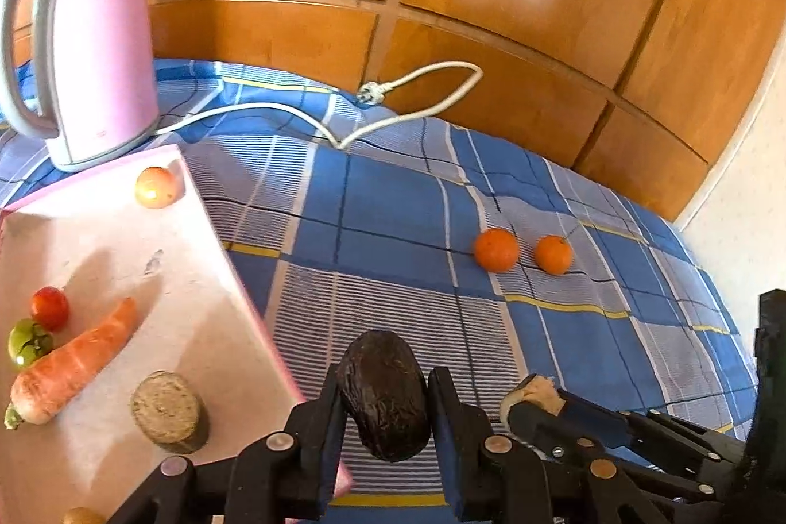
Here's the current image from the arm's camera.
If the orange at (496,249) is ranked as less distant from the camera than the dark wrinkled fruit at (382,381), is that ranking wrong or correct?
wrong

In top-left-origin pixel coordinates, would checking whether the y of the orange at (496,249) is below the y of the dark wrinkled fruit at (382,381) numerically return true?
yes

